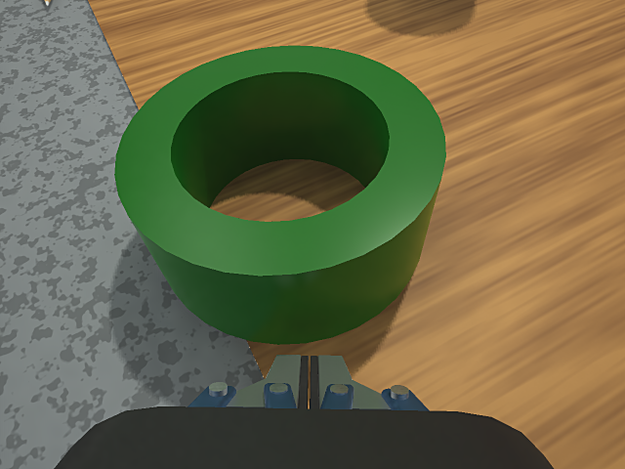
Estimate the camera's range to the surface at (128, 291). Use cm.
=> 18 centimetres.
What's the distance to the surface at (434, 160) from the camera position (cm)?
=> 15 centimetres.
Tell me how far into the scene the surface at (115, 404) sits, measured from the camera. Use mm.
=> 153 millimetres.
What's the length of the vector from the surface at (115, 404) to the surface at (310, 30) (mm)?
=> 239 millimetres.
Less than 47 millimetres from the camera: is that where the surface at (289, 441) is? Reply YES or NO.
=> NO.
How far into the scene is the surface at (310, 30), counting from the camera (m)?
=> 0.29 metres.
